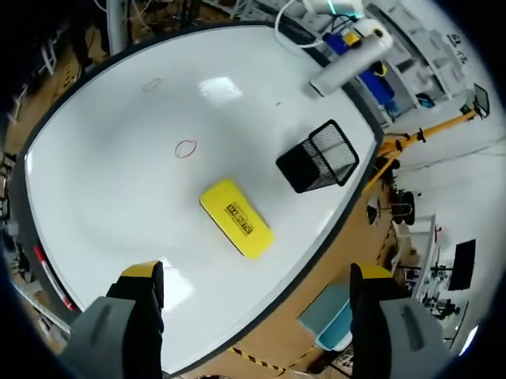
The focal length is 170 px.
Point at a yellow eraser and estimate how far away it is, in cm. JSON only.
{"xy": [224, 200], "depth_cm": 20.8}
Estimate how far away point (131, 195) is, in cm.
18.5
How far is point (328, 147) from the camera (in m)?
0.249
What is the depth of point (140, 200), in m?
0.190
